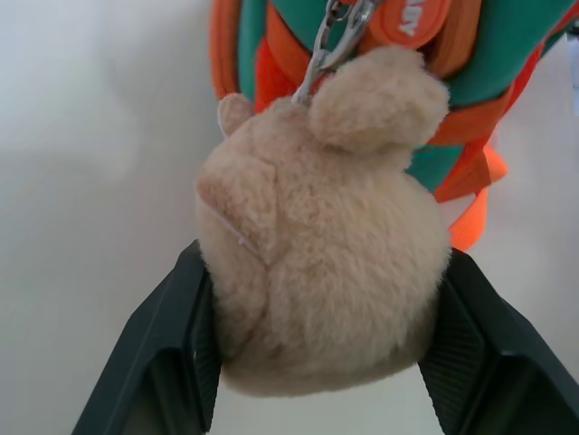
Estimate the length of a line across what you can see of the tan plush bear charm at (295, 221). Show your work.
True size ≈ 5.0 cm
Edges: (199, 223), (443, 220)
Apparent size = sqrt((443 - 199)^2 + (223 - 220)^2) = 244 px
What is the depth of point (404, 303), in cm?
6.9
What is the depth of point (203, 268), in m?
0.073
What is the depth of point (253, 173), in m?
0.067
